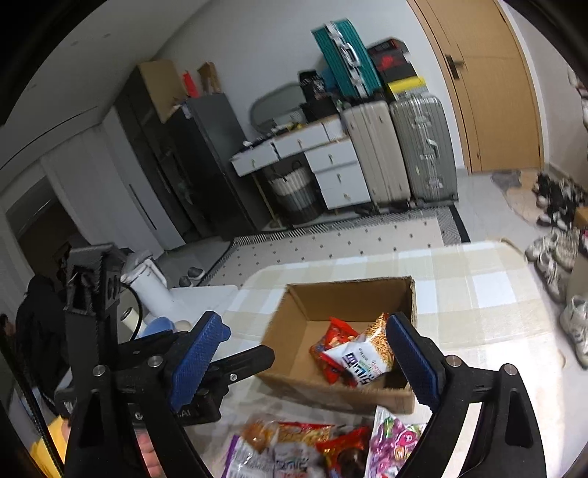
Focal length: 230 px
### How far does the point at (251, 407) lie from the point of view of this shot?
Maybe 1.1 feet.

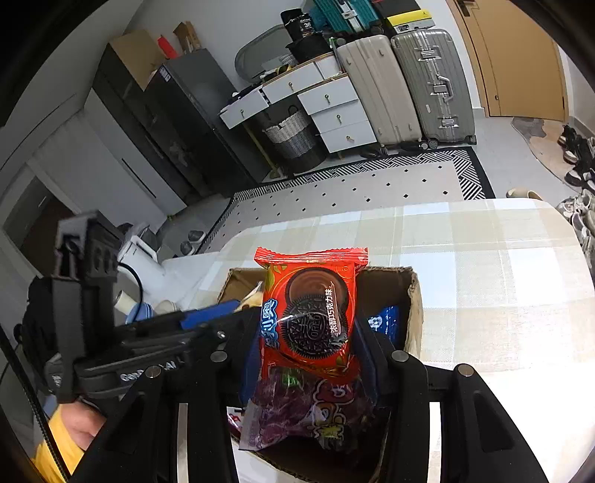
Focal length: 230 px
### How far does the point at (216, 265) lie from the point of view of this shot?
Maybe 1.8 feet.

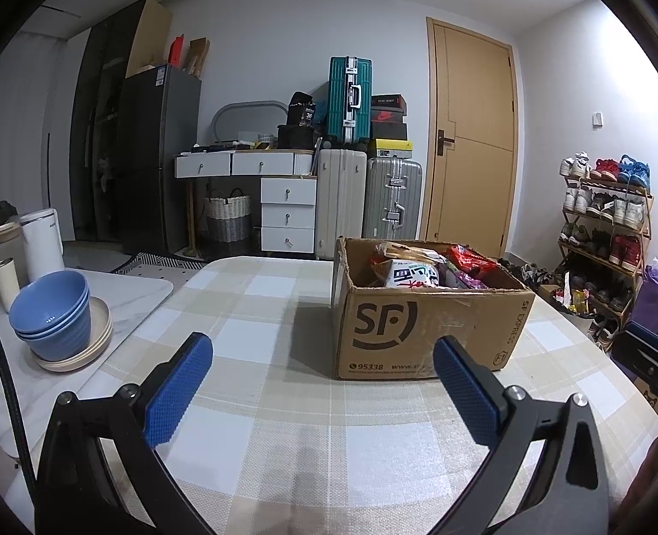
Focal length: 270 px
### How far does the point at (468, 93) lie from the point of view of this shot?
Maybe 6.4 feet.

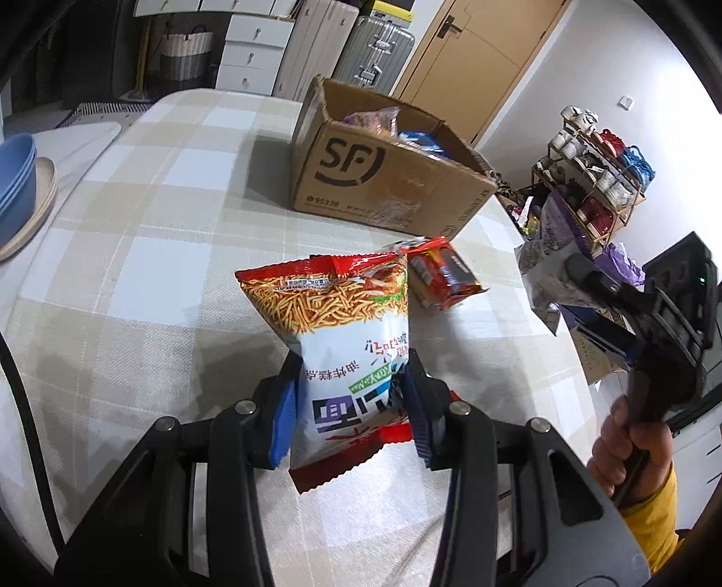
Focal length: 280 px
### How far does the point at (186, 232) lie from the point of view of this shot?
Maybe 0.7 feet.

